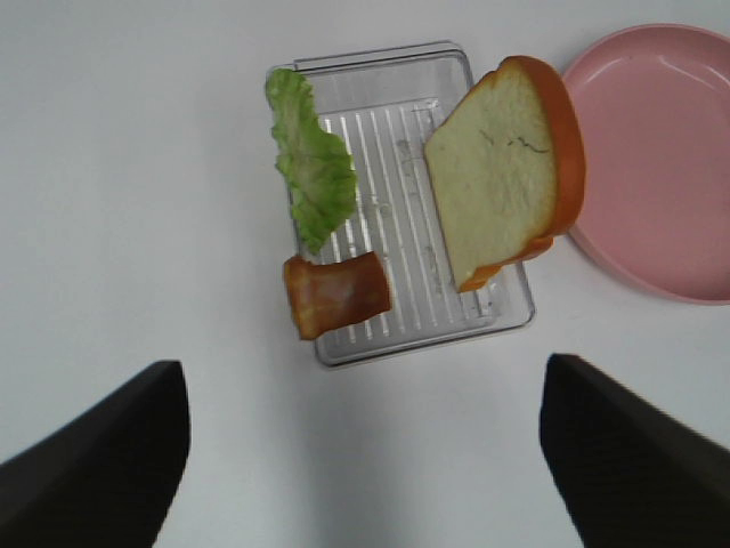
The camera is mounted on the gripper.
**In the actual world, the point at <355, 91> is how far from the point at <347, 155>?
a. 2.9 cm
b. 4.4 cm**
b

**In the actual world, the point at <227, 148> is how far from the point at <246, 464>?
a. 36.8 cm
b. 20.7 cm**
b

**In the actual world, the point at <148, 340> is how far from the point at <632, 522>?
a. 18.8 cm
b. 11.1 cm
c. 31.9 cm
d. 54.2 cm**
c

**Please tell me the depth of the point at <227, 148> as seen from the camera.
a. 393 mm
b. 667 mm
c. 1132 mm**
a

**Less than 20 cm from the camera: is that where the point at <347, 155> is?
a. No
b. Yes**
a

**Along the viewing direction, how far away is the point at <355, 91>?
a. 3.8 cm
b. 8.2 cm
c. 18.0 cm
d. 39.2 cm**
d

